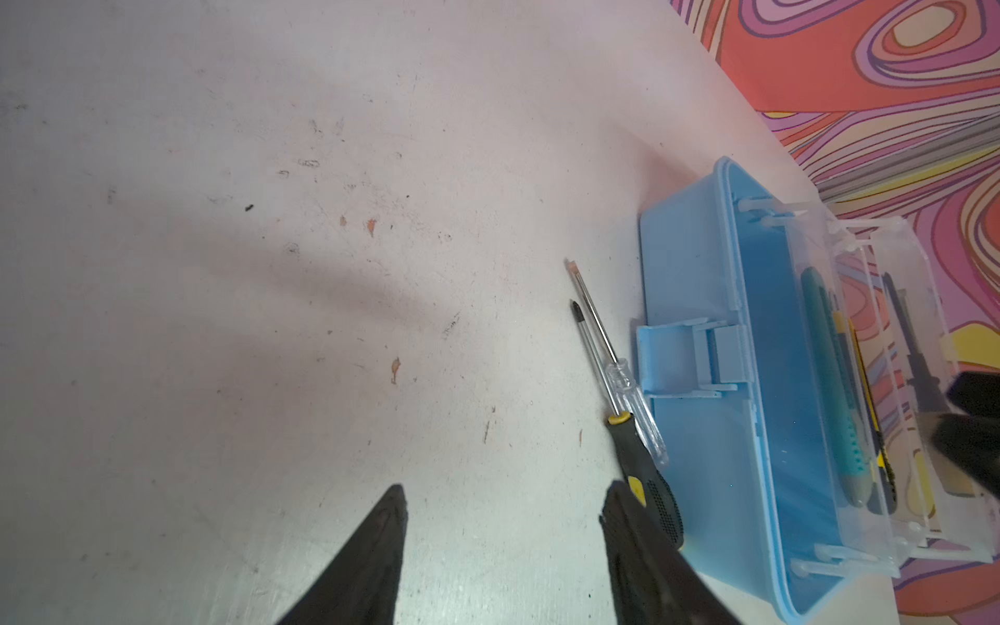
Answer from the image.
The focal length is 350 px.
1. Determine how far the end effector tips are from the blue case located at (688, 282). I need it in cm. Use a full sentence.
The gap between the jaw tips and the blue case located at (688, 282) is about 21.5 cm.
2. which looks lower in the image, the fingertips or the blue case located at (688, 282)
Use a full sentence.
In the image, the fingertips appear lower than the blue case located at (688, 282).
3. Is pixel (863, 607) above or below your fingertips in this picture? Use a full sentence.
In the picture, pixel (863, 607) is below the fingertips.
